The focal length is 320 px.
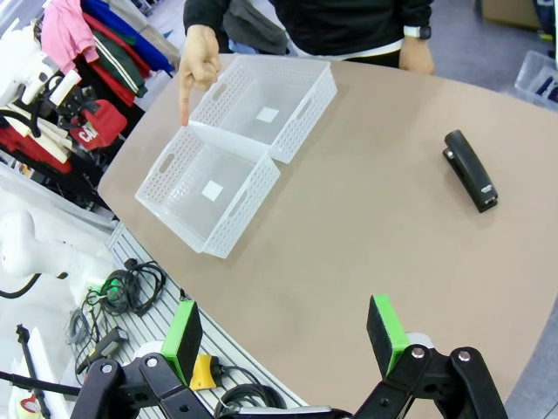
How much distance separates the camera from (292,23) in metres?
0.687

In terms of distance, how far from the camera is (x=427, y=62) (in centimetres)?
63.9

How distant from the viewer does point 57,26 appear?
1.233 metres

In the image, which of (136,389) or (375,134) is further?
(375,134)

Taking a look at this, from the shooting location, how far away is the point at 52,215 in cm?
161.0

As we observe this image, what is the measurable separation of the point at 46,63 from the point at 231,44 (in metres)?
1.740

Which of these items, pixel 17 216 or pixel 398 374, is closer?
pixel 398 374

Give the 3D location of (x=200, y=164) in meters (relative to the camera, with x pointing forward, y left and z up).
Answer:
(0.724, 0.186, 0.120)

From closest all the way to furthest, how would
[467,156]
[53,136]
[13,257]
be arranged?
[467,156], [13,257], [53,136]

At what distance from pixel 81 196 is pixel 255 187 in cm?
257.1

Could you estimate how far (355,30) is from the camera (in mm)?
631

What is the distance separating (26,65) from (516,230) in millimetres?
957

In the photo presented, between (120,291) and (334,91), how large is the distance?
818 millimetres

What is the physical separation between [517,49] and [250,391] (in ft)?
7.256

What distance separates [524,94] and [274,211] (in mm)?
1535

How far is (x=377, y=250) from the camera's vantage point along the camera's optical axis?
1.470 feet

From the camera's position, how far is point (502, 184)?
0.387m

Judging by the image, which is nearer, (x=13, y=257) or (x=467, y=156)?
(x=467, y=156)

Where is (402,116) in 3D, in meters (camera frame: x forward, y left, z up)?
(0.517, -0.219, 0.176)

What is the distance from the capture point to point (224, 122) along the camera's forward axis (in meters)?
0.749

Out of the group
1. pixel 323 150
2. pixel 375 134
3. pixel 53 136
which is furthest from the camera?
pixel 53 136

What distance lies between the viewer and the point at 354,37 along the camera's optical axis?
2.134 feet

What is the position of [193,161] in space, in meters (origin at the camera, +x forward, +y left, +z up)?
(0.741, 0.209, 0.129)
